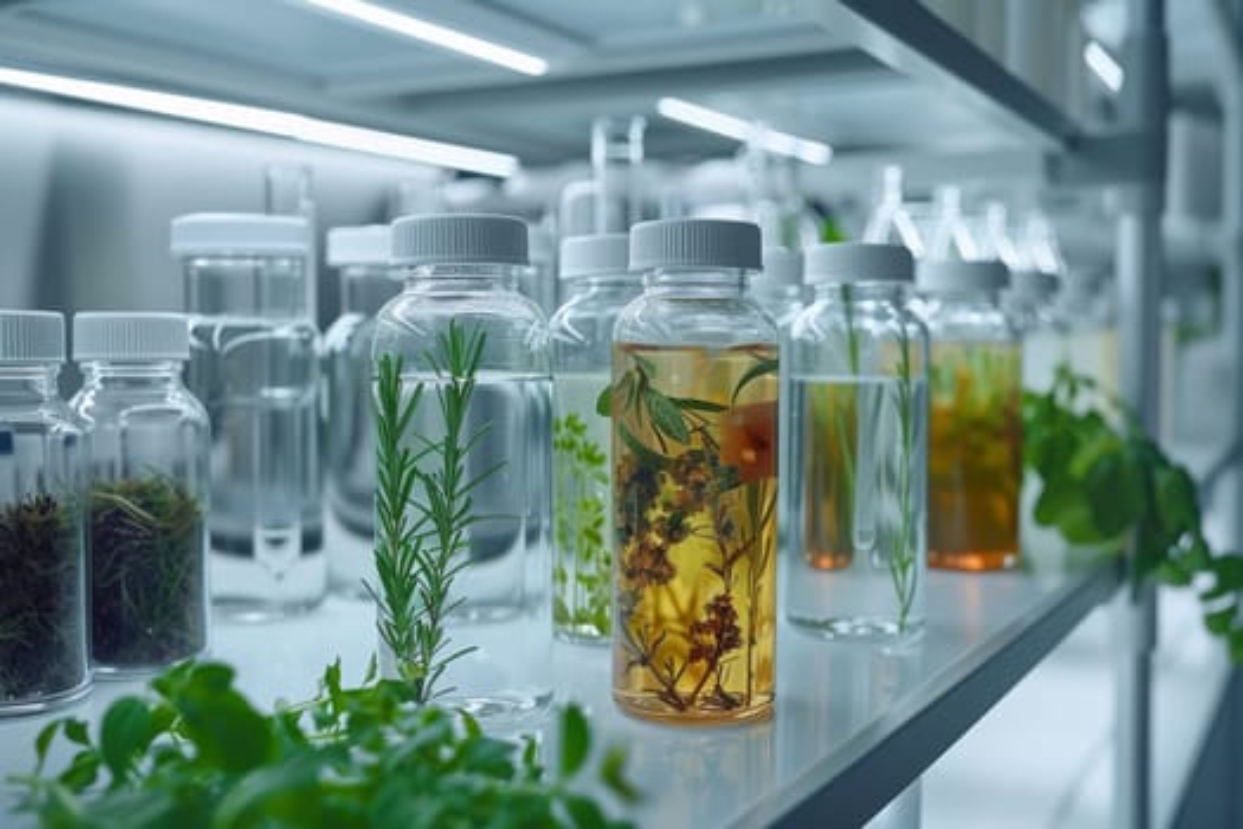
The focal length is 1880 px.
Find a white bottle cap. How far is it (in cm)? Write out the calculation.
Location: (240, 235)
Edges: (174, 233), (308, 235)
Size in the image = sqrt((308 - 174)^2 + (235 - 233)^2) = 134 px
Actual size ≈ 5.1 cm
Depth = focal length * actual size / size in the image = 1880 * 5.1 / 134 = 71.6 cm
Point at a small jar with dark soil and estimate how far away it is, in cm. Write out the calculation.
Location: (145, 489)
Edges: (131, 313), (155, 669)
Size in the image = sqrt((155 - 131)^2 + (669 - 313)^2) = 357 px
Actual size ≈ 12.0 cm
Depth = focal length * actual size / size in the image = 1880 * 12.0 / 357 = 63.2 cm
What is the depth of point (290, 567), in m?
0.746
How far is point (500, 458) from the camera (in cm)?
60.9
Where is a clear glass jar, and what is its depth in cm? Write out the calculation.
Location: (498, 441)
Edges: (460, 214), (512, 721)
Size in the image = sqrt((512 - 460)^2 + (721 - 214)^2) = 510 px
Actual size ≈ 16.0 cm
Depth = focal length * actual size / size in the image = 1880 * 16.0 / 510 = 59.0 cm
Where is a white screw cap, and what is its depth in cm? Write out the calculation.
Location: (460, 240)
Edges: (394, 240), (524, 240)
Size in the image = 524 - 394 = 130 px
Actual size ≈ 3.8 cm
Depth = focal length * actual size / size in the image = 1880 * 3.8 / 130 = 55.0 cm
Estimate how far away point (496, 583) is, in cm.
61.2
